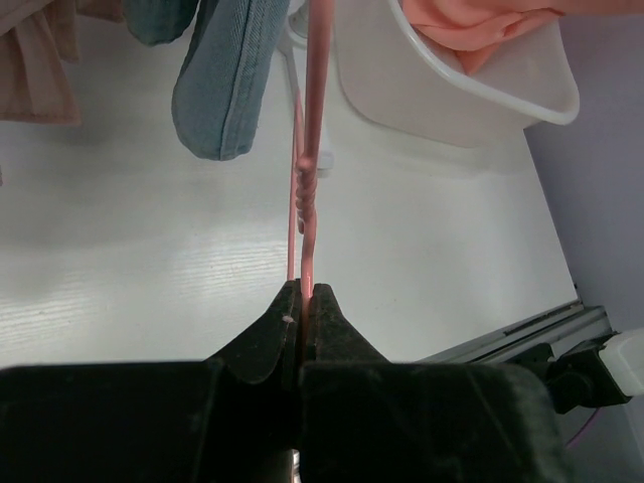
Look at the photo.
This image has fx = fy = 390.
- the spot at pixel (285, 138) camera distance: 45.2 centimetres.
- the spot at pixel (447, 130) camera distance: 53.7 centimetres.
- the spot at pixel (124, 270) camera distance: 33.6 centimetres.
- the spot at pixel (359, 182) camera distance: 49.2 centimetres.
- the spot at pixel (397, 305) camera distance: 47.6 centimetres.
